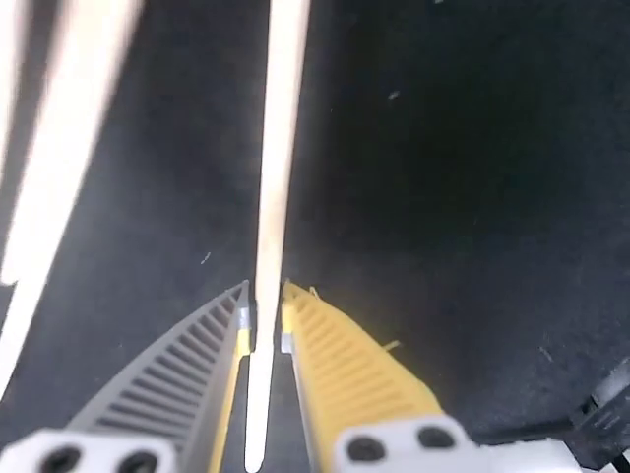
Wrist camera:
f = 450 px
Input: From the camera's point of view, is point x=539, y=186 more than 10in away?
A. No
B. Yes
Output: A
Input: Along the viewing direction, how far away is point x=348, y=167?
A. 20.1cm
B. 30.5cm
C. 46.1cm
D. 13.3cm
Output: D
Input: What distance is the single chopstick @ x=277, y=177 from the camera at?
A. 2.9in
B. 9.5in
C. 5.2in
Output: C
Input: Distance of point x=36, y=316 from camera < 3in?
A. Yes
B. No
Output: B
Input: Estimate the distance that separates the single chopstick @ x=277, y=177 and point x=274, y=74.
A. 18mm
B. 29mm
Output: B
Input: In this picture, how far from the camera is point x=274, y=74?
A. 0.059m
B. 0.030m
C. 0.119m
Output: C
